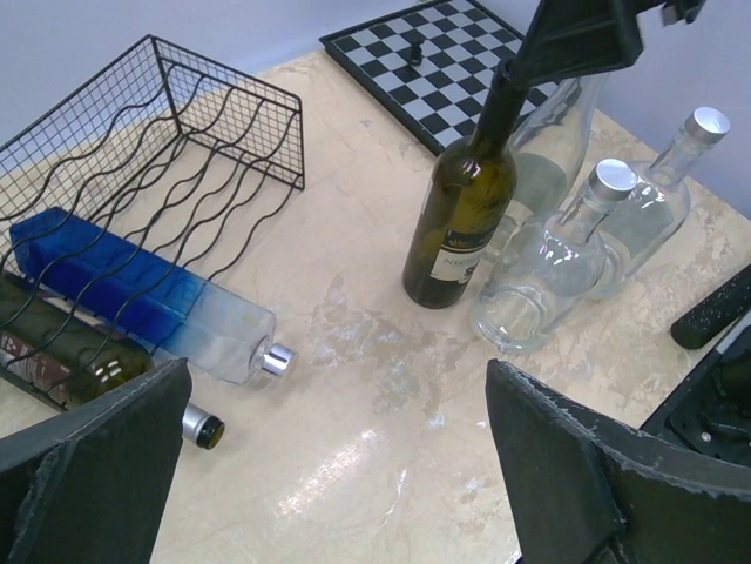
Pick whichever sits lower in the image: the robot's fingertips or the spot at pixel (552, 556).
the spot at pixel (552, 556)
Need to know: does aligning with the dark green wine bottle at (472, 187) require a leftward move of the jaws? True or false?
false
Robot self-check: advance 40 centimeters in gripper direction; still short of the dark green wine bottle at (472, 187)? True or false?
false
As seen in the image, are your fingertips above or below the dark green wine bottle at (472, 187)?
below
